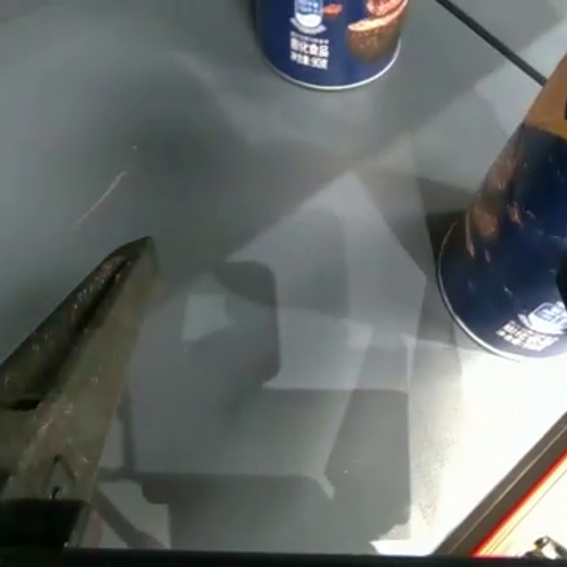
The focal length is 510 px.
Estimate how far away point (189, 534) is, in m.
0.16
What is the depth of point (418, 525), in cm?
16.8
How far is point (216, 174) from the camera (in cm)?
21.4
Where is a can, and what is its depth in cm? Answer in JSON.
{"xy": [328, 40], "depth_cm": 20.8}
